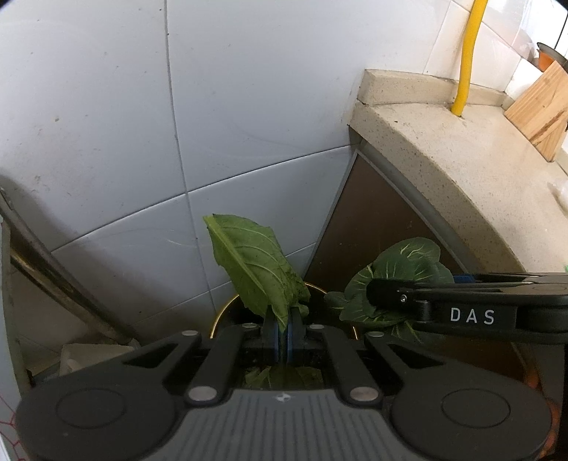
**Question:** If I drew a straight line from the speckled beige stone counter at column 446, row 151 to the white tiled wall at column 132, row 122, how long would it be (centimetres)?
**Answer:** Around 30.7 cm

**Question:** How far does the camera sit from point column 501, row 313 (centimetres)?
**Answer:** Around 8.4 cm

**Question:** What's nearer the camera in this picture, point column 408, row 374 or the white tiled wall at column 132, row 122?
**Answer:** Point column 408, row 374

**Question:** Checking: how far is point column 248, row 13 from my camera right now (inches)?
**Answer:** Around 6.4 in

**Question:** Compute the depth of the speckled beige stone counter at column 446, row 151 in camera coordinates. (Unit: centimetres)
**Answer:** Around 25.1 cm

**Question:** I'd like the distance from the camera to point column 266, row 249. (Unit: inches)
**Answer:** Around 5.5 in

